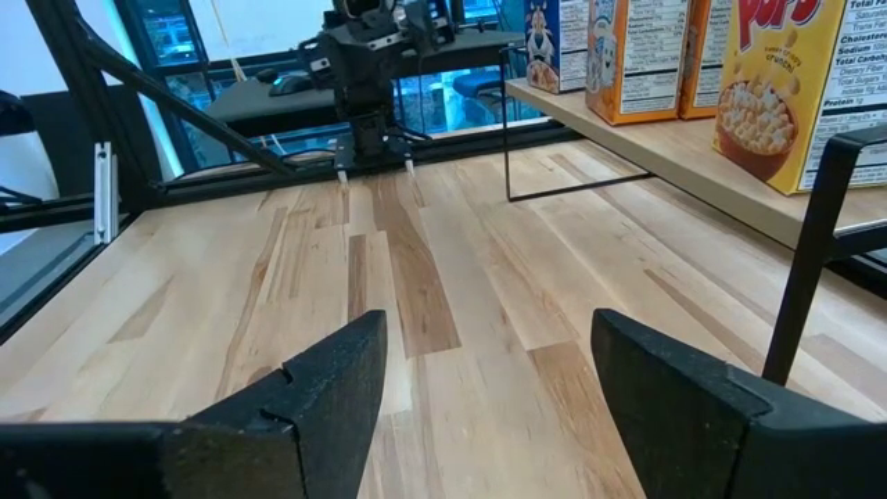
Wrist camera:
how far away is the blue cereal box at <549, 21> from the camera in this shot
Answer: 39.7 centimeters
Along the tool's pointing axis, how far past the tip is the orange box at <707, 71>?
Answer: 19.7 centimeters
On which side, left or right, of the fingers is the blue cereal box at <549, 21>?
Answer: Right
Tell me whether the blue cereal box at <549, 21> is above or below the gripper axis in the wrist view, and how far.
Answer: 10.6 centimeters up
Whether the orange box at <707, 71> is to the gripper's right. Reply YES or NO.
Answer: YES
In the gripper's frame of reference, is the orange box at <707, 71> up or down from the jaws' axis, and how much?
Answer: 6.2 centimeters up
